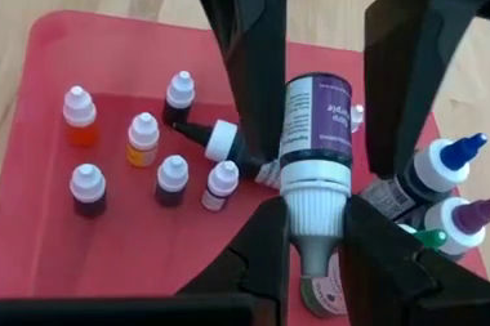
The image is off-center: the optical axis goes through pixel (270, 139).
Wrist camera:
### Give the 3D coordinates of the blue-topped bottle relative to the camera origin, in centimetres, with the axis convention x right, y forward, z up.
(9.0, 22.3, -1.7)

